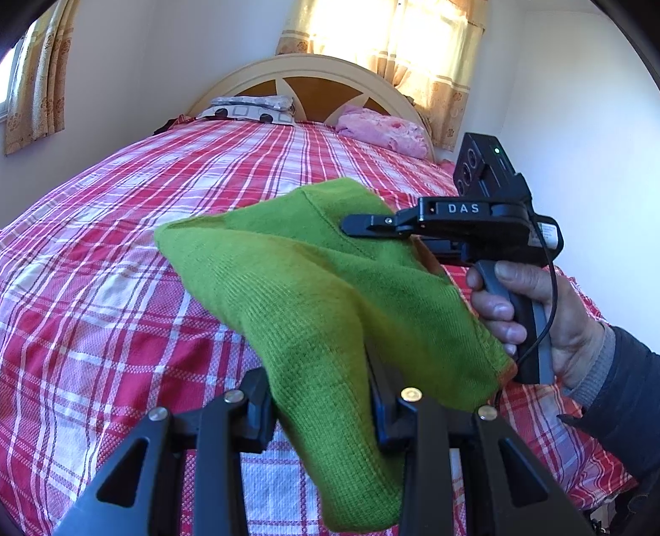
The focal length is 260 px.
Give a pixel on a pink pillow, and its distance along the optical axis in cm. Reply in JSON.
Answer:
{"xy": [381, 130], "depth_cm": 135.7}

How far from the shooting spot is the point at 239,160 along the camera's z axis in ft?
1.83

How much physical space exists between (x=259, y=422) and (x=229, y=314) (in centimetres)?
6.1

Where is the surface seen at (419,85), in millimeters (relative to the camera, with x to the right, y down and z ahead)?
(702, -1420, 1543)

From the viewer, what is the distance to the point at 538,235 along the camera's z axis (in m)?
0.14

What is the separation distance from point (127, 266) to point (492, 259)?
34.7 cm

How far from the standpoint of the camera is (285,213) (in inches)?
9.42

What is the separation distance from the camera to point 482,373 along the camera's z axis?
138 mm

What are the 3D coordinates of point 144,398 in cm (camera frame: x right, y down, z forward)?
(-12.7, 8.8, 12.6)

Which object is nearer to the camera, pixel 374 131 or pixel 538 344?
pixel 538 344

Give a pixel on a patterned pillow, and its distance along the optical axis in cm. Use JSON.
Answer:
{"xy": [254, 108], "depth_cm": 127.8}

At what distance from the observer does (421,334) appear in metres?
0.15

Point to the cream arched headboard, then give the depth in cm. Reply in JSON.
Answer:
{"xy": [312, 72], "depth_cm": 140.9}

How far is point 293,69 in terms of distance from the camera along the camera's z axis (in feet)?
4.54

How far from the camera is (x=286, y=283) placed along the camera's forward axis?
10.9 centimetres

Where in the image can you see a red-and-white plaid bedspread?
(97,262)

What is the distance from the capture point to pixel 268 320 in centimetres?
9.9

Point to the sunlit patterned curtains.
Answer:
(397, 38)

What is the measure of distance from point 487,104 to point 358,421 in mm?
2569

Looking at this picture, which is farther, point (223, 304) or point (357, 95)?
point (357, 95)

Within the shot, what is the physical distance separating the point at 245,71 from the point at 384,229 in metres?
1.87

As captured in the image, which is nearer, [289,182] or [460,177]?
[460,177]
